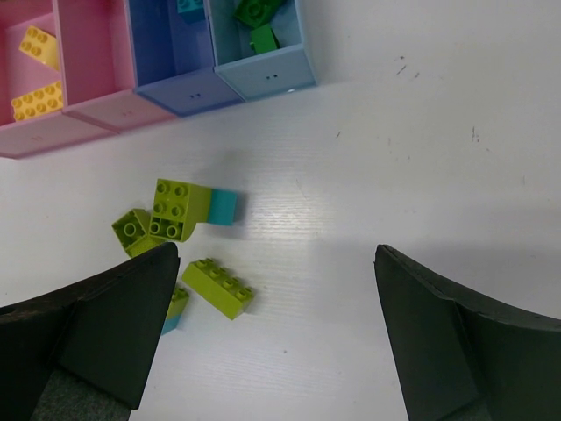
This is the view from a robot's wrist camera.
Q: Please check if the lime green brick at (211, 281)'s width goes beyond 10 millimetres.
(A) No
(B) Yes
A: B
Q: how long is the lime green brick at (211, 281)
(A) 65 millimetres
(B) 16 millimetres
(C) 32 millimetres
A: A
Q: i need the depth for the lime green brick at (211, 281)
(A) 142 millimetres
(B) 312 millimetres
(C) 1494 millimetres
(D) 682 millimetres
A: B
